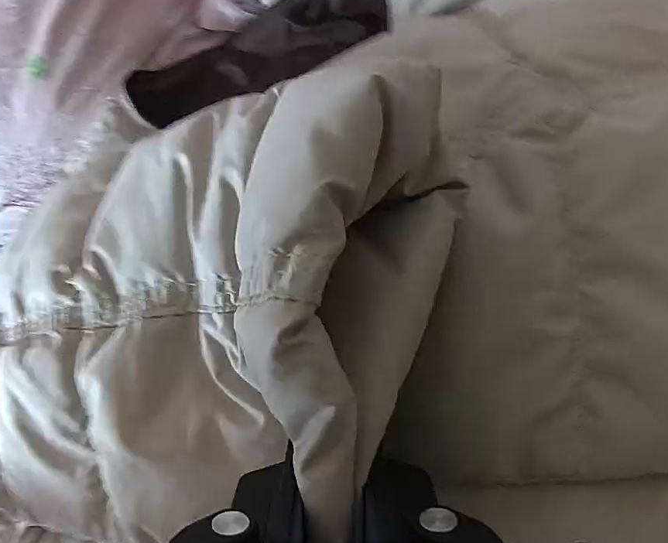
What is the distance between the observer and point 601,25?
0.438ft

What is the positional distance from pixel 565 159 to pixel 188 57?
10.81 inches

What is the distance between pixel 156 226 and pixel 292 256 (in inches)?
2.26

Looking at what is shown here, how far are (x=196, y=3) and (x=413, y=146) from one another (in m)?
0.297

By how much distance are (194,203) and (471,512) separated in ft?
0.361

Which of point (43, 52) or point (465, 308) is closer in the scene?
point (465, 308)

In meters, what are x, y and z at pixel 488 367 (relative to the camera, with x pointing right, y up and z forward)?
(0.039, -0.024, 0.112)

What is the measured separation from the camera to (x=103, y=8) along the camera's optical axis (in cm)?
25.9

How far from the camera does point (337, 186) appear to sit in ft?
0.302

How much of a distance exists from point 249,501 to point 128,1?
1.053 feet

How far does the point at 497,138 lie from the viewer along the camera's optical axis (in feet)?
0.459

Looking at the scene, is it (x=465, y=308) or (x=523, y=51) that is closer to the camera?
(x=465, y=308)

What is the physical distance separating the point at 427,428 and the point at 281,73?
0.227 meters

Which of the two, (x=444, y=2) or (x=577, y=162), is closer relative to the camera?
(x=577, y=162)

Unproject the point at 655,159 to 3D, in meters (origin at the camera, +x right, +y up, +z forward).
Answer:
(0.090, 0.034, 0.109)

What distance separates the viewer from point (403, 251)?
10.9 centimetres

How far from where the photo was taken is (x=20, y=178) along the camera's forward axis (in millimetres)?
357

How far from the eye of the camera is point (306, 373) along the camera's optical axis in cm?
8.8

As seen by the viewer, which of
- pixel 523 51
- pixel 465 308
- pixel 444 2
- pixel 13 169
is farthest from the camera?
pixel 13 169

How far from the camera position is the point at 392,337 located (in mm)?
102

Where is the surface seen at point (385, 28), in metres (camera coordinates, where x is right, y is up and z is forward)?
(0.028, 0.134, 0.236)

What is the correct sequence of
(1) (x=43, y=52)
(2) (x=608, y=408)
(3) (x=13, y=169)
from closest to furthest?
(2) (x=608, y=408) < (1) (x=43, y=52) < (3) (x=13, y=169)

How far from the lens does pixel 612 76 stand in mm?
126
